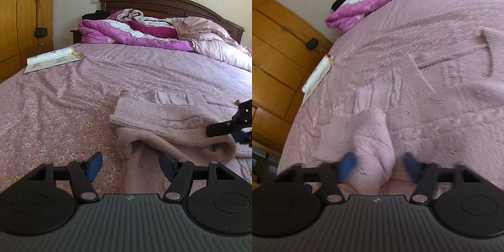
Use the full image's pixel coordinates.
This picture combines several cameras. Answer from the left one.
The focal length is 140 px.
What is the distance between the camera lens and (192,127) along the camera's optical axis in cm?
20.8

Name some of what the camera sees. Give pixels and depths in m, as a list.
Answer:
- pink knit sweater (167, 124): 0.217 m
- bed (51, 108): 0.274 m

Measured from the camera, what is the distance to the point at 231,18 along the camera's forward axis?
121.1cm

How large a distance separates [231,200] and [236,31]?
247.0 centimetres

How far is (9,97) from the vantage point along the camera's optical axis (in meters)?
0.31

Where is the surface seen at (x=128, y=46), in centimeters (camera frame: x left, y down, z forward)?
(-1.7, -58.6, 94.4)

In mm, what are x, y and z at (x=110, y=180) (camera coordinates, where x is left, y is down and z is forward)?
(19, 66, 163)

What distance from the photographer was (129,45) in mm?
985

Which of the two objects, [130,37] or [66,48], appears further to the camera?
[130,37]

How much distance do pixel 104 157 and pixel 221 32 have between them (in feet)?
4.79

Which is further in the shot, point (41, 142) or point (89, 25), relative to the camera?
point (89, 25)

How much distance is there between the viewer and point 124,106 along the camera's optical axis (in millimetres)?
238

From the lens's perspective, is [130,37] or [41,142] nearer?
[41,142]

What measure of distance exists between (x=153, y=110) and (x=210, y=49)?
1087 millimetres

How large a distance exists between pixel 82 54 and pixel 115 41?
0.49 m

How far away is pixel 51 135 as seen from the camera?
0.21m

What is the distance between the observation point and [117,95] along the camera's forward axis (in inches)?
12.77

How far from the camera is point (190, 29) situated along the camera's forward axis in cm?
104.8
